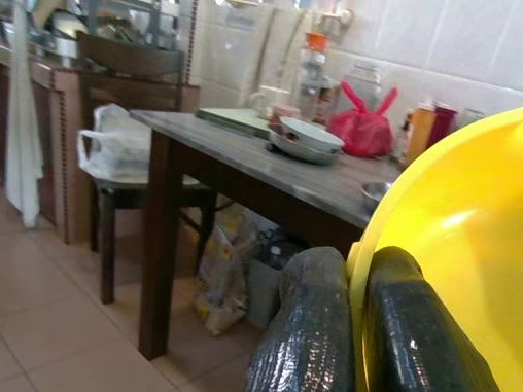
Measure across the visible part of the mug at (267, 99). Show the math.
True size ≈ 8.6 cm
Edges: (256, 109), (281, 88)
Size in pixels = sqrt((281 - 256)^2 + (109 - 88)^2) = 33 px
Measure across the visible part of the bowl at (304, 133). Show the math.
True size ≈ 13.4 cm
Edges: (282, 125), (342, 147)
Size in pixels = sqrt((342 - 282)^2 + (147 - 125)^2) = 64 px
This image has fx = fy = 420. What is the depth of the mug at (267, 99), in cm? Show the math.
Distance = focal length * true size / size in pixels = 420 * 8.6 / 33 = 109.5 cm
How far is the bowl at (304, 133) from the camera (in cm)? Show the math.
Distance = focal length * true size / size in pixels = 420 * 13.4 / 64 = 87.9 cm
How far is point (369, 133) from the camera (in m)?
1.031
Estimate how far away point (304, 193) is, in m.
0.686
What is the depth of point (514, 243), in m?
0.140
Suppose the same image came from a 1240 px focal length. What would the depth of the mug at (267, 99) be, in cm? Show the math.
Distance = focal length * true size / size in pixels = 1240 * 8.6 / 33 = 323.2 cm
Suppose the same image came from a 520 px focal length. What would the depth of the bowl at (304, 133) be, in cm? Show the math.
Distance = focal length * true size / size in pixels = 520 * 13.4 / 64 = 108.9 cm
